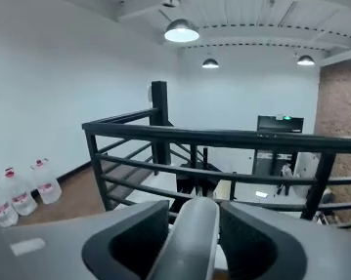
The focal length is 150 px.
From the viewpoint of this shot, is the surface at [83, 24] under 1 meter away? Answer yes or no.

No

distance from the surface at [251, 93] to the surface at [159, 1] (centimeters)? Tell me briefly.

Measured point to point, the surface at [251, 93] and the surface at [159, 1] are 446.7 centimeters apart.

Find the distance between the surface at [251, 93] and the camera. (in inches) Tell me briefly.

The depth of the surface at [251, 93] is 195.3 inches.

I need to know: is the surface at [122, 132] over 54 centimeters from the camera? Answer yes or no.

Yes

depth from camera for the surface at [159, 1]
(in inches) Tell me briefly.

The z-distance from the camera to the surface at [159, 1] is 75.4 inches.

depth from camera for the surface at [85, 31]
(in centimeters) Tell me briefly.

The surface at [85, 31] lies at roughly 186.8 centimeters from the camera.

